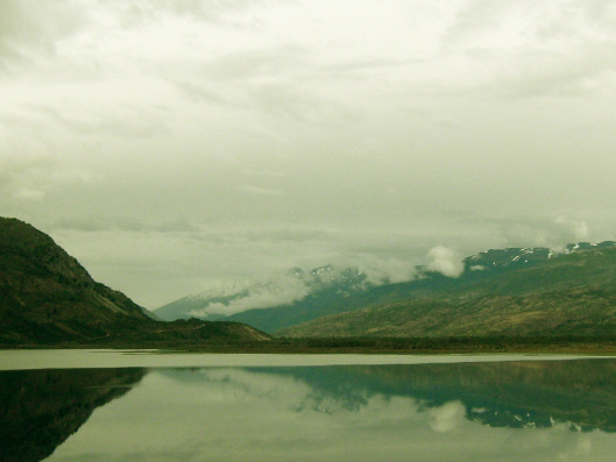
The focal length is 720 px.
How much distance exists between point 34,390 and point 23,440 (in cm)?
2781

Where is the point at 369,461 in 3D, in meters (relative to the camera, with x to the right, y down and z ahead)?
(2.64, 9.93, 30.21)

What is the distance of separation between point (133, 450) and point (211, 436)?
4.69m

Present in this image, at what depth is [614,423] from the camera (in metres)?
40.4

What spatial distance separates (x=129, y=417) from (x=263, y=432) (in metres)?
11.3

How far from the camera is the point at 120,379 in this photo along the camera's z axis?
77.2m

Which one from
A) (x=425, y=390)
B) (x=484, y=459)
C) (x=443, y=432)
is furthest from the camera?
(x=425, y=390)

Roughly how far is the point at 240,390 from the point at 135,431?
83.7ft

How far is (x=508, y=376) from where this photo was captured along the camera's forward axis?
75.9m

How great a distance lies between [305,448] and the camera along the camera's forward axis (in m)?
33.7

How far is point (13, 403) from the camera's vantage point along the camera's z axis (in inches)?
2138

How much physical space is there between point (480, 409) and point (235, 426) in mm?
17390

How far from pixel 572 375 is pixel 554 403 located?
26.9m

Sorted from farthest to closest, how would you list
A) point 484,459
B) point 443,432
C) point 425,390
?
point 425,390, point 443,432, point 484,459

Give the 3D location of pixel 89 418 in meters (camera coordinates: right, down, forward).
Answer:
(-13.37, 11.73, 45.91)

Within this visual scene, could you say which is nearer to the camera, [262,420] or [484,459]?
[484,459]

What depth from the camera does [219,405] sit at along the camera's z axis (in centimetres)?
5286

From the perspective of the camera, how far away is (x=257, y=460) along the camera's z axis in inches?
1223

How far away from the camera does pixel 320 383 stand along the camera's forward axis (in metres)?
71.0

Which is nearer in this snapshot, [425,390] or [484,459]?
[484,459]

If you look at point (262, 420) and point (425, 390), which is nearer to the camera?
point (262, 420)

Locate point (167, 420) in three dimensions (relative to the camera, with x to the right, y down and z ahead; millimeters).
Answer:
(-8428, 11611, 44385)

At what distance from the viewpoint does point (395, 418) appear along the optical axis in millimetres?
44151
